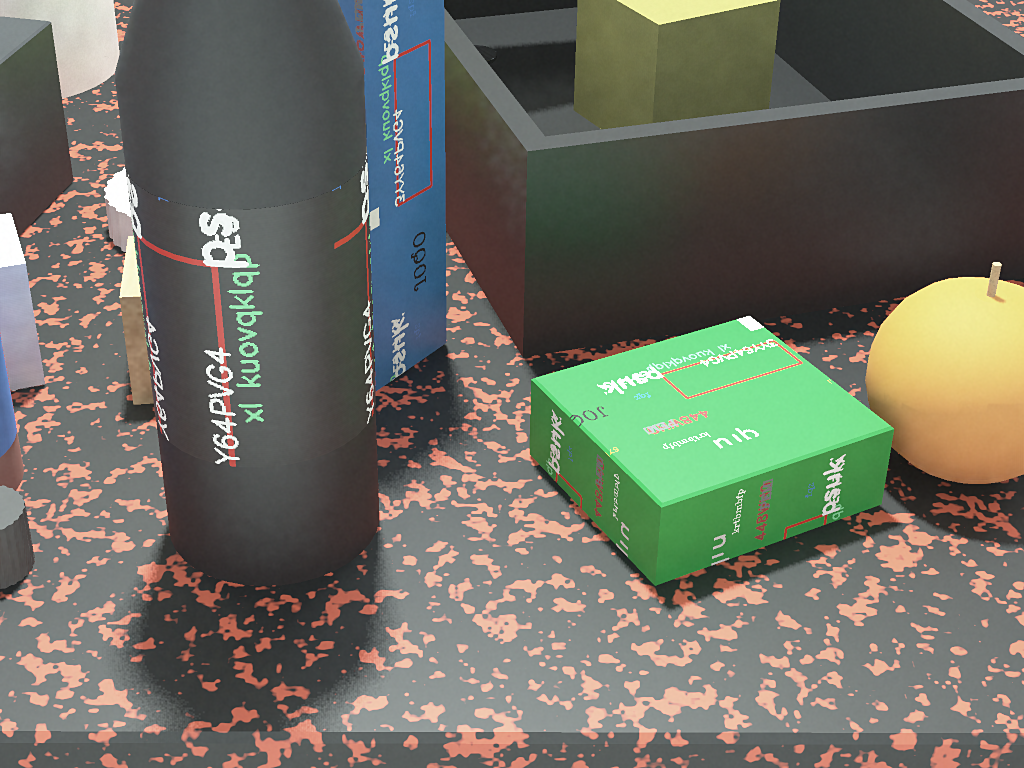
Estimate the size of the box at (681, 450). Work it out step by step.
Real span: about 8.6 cm
Opposite edges: (566, 492), (845, 392)
Span in pixels = sqrt((845 - 566)^2 + (492 - 392)^2) = 296 px
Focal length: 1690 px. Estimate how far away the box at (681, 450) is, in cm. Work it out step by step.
Distance = focal length * real span / span in pixels = 1690 * 8.6 / 296 = 49.1 cm
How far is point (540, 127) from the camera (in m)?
0.706
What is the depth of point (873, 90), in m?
0.697
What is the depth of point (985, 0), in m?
0.848
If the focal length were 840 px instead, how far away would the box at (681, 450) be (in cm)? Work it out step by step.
Distance = focal length * real span / span in pixels = 840 * 8.6 / 296 = 24.4 cm
